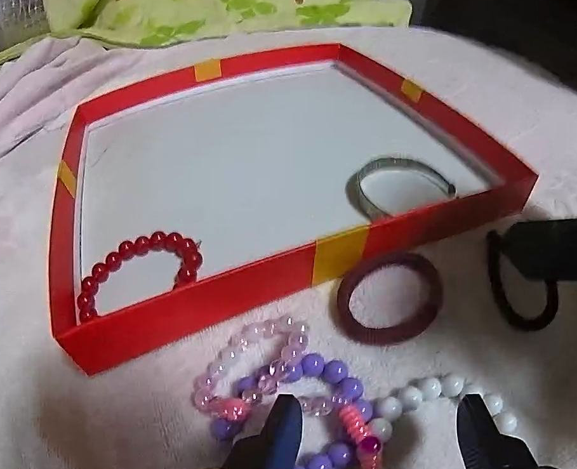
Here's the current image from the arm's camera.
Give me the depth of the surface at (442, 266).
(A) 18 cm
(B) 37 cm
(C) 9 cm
(A) 18 cm
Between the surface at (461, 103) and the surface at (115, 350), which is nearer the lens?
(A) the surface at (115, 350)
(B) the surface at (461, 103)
(A) the surface at (115, 350)
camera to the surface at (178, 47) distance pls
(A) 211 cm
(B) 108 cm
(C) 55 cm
(C) 55 cm
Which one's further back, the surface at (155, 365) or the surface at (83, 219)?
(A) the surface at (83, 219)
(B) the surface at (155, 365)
(A) the surface at (83, 219)
